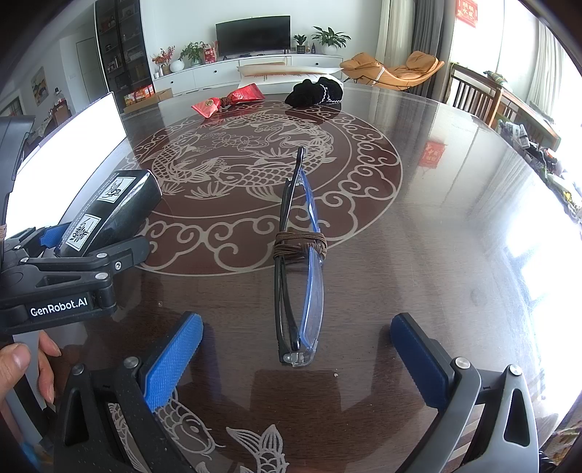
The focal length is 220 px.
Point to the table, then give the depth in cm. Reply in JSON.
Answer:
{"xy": [436, 218], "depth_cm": 16.2}

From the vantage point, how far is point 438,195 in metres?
0.180

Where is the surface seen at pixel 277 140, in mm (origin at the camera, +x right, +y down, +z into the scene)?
(-19, -123, 230)

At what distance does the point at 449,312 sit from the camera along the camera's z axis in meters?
0.114

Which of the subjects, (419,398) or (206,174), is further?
(206,174)

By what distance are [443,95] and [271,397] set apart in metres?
2.723

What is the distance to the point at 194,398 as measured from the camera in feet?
0.293

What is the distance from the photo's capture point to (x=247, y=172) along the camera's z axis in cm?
19.3

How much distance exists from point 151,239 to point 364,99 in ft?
1.397

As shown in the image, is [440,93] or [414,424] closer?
[414,424]

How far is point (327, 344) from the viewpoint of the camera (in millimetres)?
108

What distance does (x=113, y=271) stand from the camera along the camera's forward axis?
0.098 m

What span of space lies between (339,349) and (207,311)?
0.076 metres

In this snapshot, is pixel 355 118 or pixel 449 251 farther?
pixel 355 118

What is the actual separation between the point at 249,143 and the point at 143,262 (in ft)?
0.550

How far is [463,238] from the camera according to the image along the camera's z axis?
0.149 metres

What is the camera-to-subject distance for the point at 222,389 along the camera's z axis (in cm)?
9.3

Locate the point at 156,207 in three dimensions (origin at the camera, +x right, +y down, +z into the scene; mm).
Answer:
(-123, -38, 171)
